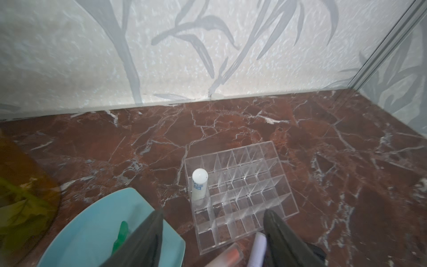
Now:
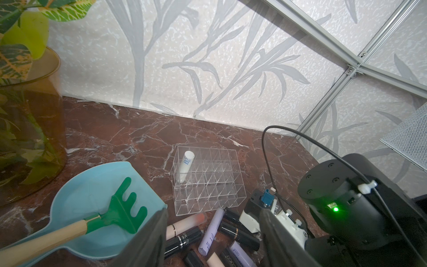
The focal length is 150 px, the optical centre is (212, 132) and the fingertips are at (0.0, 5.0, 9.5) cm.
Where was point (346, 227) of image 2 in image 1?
out of view
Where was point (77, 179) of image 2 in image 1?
[69, 229]
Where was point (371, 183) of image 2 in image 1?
out of view
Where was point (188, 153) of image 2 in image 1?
[198, 174]
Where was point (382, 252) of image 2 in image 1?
out of view
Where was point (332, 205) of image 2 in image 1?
out of view
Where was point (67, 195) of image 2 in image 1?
[60, 254]
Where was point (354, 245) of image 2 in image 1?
out of view
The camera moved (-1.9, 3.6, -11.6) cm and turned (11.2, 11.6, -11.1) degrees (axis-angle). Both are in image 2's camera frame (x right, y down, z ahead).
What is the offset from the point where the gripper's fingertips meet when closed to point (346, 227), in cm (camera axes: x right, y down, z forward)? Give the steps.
Same point in image 1: out of view, so can't triangulate
Estimated depth ≈ 13.5 cm
Right of the camera ≈ 12.1 cm
Down from the camera ≈ 8.1 cm
Offset = (right, down, depth) − fingertips = (12.1, 8.1, 13.5) − (0.0, 5.0, 9.5) = (12.1, 3.1, 4.0) cm
Between the fingers? no
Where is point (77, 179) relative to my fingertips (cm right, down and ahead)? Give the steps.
Same point in image 1: (69, 229)
Lens distortion: small
Corrected for the turn = (69, 229) rotated by (-11.2, -11.6, 11.1) degrees = (-74, 269)
Disparity in x = -74 − 77 = -151 px
Pixels from centre = -74 − 212 = -286 px
Depth = (focal length × move right − pixels from centre × move ahead) / disparity = (150 × (-1.9) − (-286) × (-11.6)) / (-151) = (-285 − 3317.6) / (-151) = -3602.6 / (-151) = 23.9 cm
Right of the camera ≈ -21.6 cm
Down from the camera ≈ 6.9 cm
Offset = (right, down, depth) − fingertips = (-21.6, 6.9, 23.9) − (0.0, 5.0, 9.5) = (-21.6, 1.9, 14.4) cm
Between the fingers? no
